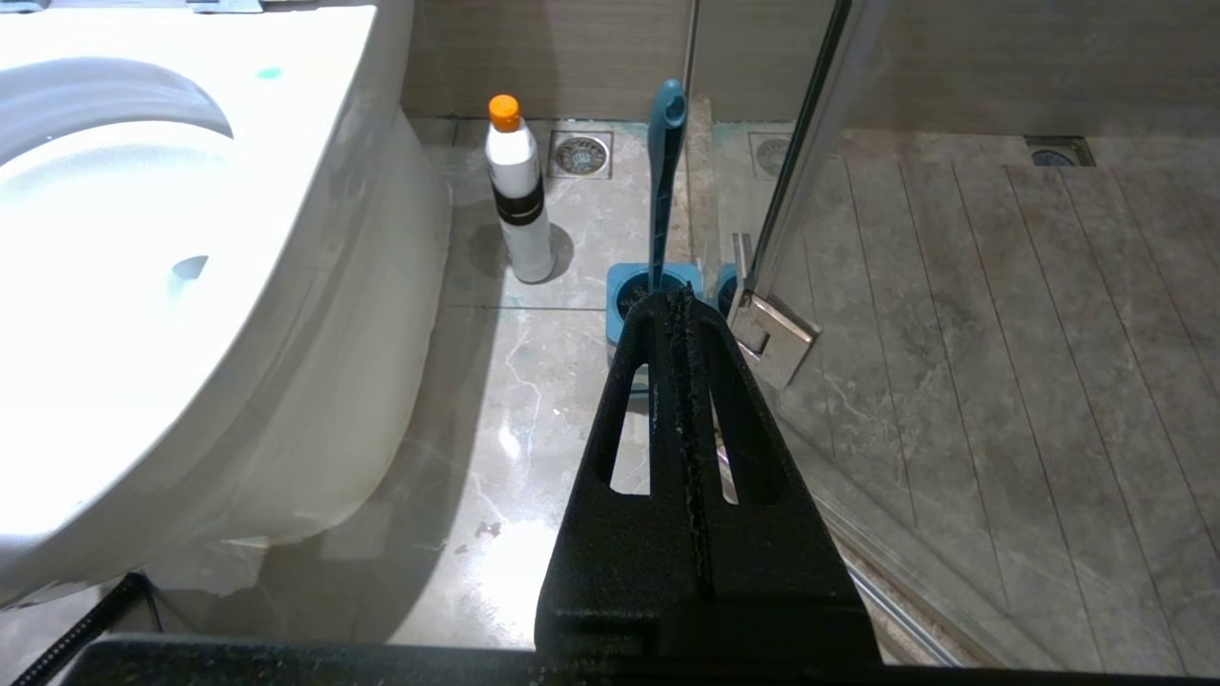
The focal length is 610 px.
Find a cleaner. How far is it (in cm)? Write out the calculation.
Location: (515, 168)
Edge pixels: (493, 192), (542, 184)
Size in the image = √((542 - 493)² + (192 - 184)²) = 50 px
Real size ≈ 5.4 cm
Depth = focal length · real size / size in the image = 610 · 5.4 / 50 = 65.9 cm
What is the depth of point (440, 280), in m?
0.798
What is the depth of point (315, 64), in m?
0.443
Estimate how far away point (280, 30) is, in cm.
45.9
